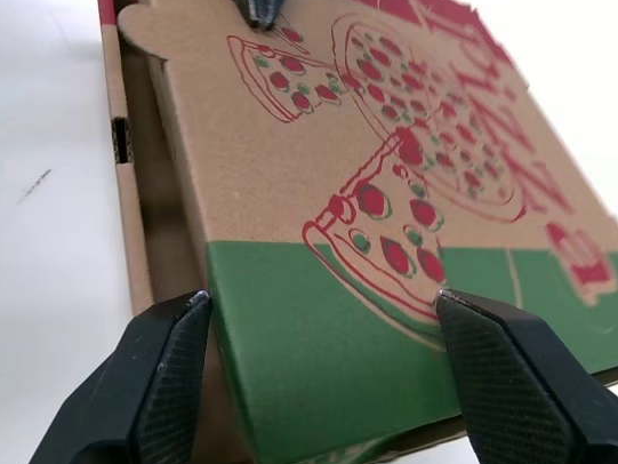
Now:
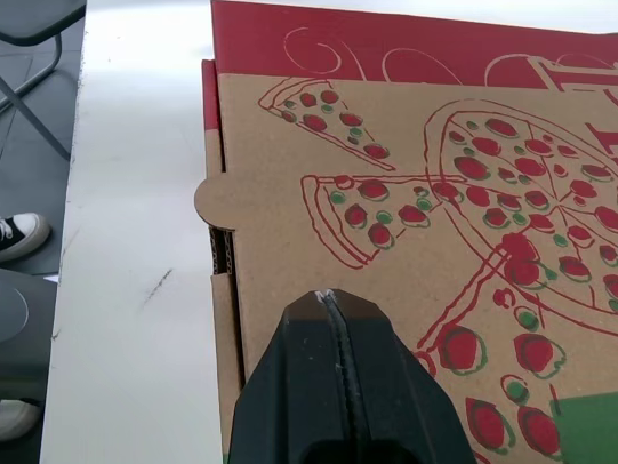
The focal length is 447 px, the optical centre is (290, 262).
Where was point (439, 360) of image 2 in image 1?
[357, 205]
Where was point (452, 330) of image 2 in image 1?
[365, 186]
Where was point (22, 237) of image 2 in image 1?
out of view
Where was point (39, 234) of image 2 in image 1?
out of view
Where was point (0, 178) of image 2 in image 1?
out of view
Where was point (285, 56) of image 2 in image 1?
out of view
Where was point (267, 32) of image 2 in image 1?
out of view
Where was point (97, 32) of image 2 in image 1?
out of view
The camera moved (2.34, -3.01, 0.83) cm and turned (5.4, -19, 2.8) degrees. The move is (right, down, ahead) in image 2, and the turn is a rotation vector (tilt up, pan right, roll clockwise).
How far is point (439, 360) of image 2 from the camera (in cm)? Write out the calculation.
In image 1: (357, 205)
Lens distortion: small
Without the rotation = (357, 205) rotated by (-5.4, 19, -2.8) degrees = (519, 236)
Parallax in y = 236 - 360 = -124 px
Pixels from centre = 236 - 262 = -26 px
Depth = (focal length * move down - pixels from centre * move ahead) / parallax = (447 * (-3.01) - (-26) * 0.83) / (-124) = (-1345.47 - (-21.58)) / (-124) = -1323.89 / (-124) = 10.7 cm
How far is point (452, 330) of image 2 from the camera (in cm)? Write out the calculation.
In image 1: (365, 186)
Lens distortion: small
Without the rotation = (365, 186) rotated by (-5.4, 19, -2.8) degrees = (527, 215)
Parallax in y = 215 - 330 = -115 px
Pixels from centre = 215 - 262 = -47 px
Depth = (focal length * move down - pixels from centre * move ahead) / parallax = (447 * (-3.01) - (-47) * 0.83) / (-115) = (-1345.47 - (-39.01)) / (-115) = -1306.46 / (-115) = 11.4 cm
